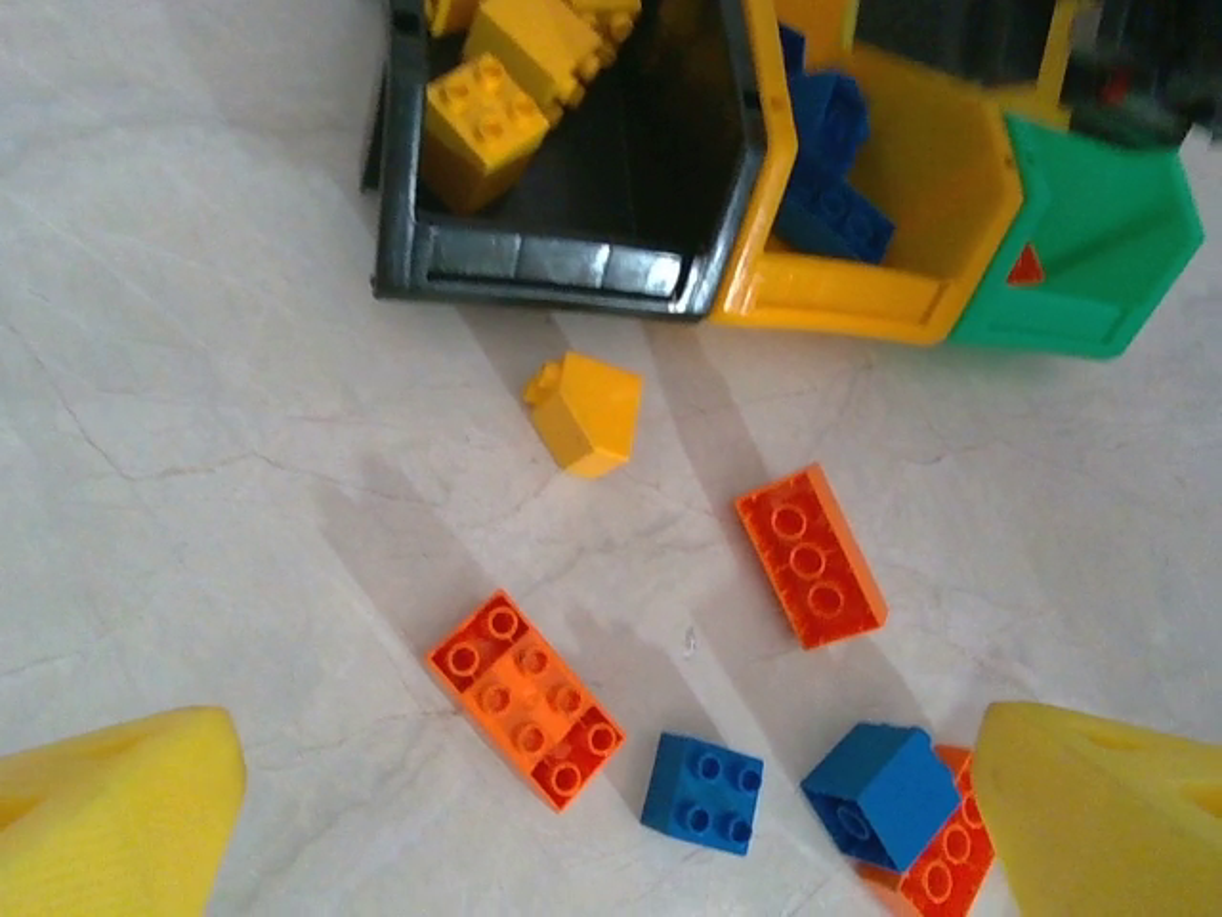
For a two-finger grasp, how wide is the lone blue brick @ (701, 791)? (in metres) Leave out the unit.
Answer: 0.037
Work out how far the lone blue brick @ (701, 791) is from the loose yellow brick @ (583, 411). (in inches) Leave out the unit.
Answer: 5.1
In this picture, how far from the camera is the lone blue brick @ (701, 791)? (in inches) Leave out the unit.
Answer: 9.6
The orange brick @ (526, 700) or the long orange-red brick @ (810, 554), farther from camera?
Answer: long orange-red brick
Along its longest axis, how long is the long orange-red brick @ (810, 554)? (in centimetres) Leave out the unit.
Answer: 6.3
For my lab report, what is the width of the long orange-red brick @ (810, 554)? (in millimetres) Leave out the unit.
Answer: 35
